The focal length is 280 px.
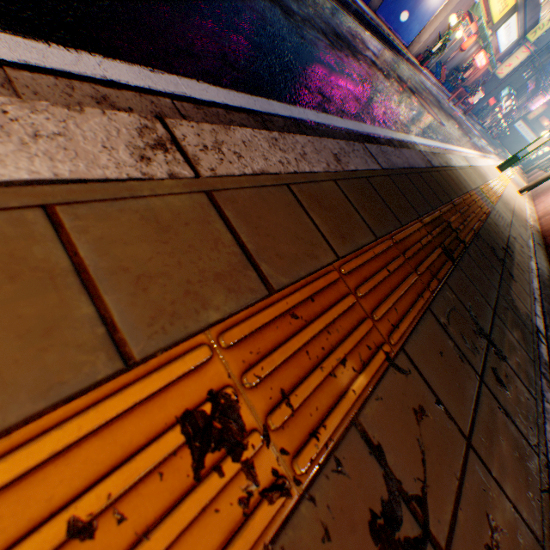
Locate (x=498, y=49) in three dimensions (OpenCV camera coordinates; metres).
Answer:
(18.55, -18.76, 22.88)

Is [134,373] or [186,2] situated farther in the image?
[186,2]

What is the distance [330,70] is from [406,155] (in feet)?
5.72

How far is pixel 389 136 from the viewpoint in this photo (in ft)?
10.8

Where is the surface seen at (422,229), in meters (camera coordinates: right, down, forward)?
(0.84, -0.26, 1.57)

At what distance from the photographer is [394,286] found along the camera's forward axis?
105 centimetres

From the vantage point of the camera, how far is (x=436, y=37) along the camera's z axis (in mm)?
16016

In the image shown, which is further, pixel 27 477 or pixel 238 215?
pixel 238 215

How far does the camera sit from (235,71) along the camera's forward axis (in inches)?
68.1

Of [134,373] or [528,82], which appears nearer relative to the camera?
[134,373]

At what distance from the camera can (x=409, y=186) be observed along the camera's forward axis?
1877 mm

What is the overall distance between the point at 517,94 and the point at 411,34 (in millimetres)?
32251

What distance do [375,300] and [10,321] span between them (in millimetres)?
896

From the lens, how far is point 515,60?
29.4 m

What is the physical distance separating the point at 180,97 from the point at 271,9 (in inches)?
113

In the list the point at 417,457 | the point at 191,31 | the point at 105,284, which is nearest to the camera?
the point at 105,284

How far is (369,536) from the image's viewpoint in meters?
0.52

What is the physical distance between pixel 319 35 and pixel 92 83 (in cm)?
429

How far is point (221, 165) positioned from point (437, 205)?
1861 mm

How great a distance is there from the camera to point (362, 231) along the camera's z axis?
114 centimetres

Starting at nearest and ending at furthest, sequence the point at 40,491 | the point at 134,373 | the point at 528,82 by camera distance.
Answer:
the point at 40,491, the point at 134,373, the point at 528,82

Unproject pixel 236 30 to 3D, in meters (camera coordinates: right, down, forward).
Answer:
(-0.30, -1.89, 2.12)

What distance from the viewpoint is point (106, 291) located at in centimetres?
47
